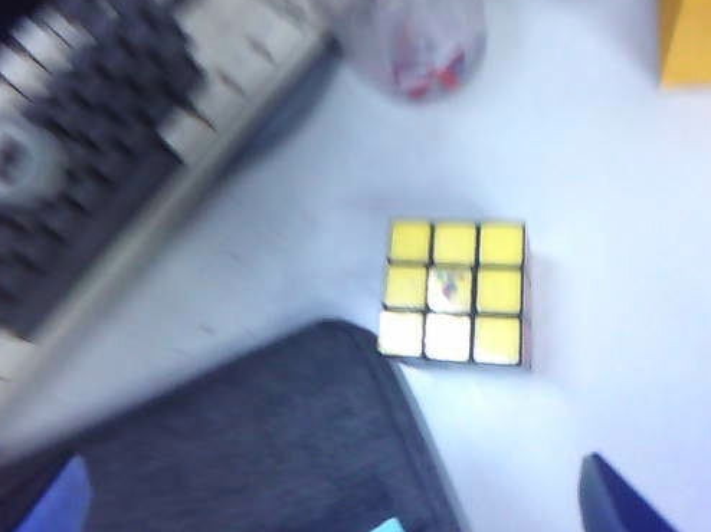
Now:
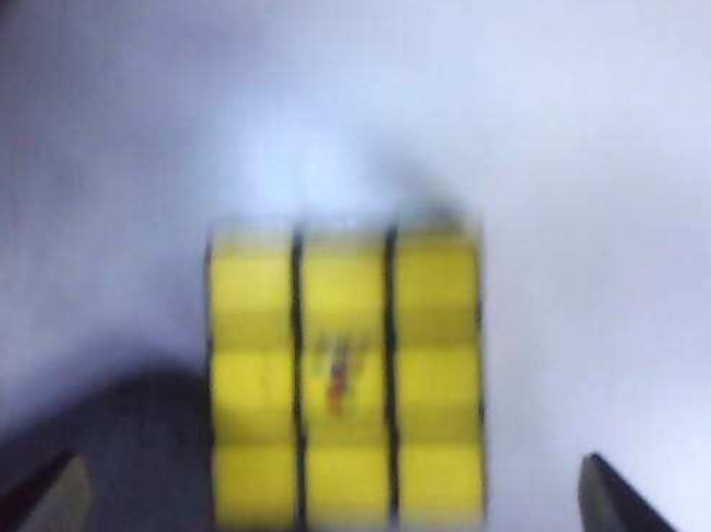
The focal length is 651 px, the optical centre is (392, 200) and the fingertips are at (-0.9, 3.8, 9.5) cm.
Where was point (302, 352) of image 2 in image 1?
[432, 269]
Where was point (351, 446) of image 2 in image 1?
[452, 314]
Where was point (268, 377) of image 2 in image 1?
[414, 279]
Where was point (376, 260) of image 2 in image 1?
[471, 228]
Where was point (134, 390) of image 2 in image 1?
[331, 324]
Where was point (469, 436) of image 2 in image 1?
[514, 314]
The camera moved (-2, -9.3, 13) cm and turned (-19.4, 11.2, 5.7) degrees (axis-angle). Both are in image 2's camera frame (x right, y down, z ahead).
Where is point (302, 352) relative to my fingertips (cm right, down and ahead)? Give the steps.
Match in image 1: (432, 269)
Lens distortion: small
With the camera's turn undone = (432, 269) rotated by (19.4, -11.2, -5.7) degrees = (298, 47)
Parallax in y = 47 − 352 = -305 px
Pixels from centre = 47 − 200 = -153 px
Depth = (focal length × move down − pixels from centre × move ahead) ÷ parallax = (651 × (-9.3) − (-153) × 13) ÷ (-305) = (-6054.3 − (-1989)) ÷ (-305) = -4065.3 ÷ (-305) = 13.3 cm
Right of the camera = (x − centre x) × depth ÷ focal length = (302 − 392) × 13.3 ÷ 651 = -1.8 cm
Down from the camera = (y − centre y) × depth ÷ focal length = (352 − 200) × 13.3 ÷ 651 = 3.1 cm
Offset = (right, down, depth) − fingertips = (-1.8, 3.1, 13.3) − (-0.9, 3.8, 9.5) = (-0.9, -0.7, 3.8) cm
Would the fingertips close on that exact spot? no
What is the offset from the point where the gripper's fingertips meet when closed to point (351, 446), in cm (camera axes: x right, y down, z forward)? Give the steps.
Match in image 1: (452, 314)
Lens distortion: small
With the camera's turn undone = (452, 314) rotated by (19.4, -11.2, -5.7) degrees = (323, 91)
Parallax in y = 91 − 446 = -355 px
Pixels from centre = 91 − 200 = -109 px
Depth = (focal length × move down − pixels from centre × move ahead) ÷ parallax = (651 × (-9.3) − (-109) × 13) ÷ (-355) = (-6054.3 − (-1417)) ÷ (-355) = -4637.3 ÷ (-355) = 13.1 cm
Right of the camera = (x − centre x) × depth ÷ focal length = (351 − 392) × 13.1 ÷ 651 = -0.8 cm
Down from the camera = (y − centre y) × depth ÷ focal length = (446 − 200) × 13.1 ÷ 651 = 5.0 cm
Offset = (right, down, depth) − fingertips = (-0.8, 5.0, 13.1) − (-0.9, 3.8, 9.5) = (0.1, 1.2, 3.6) cm
Would the fingertips close on that exact spot? no
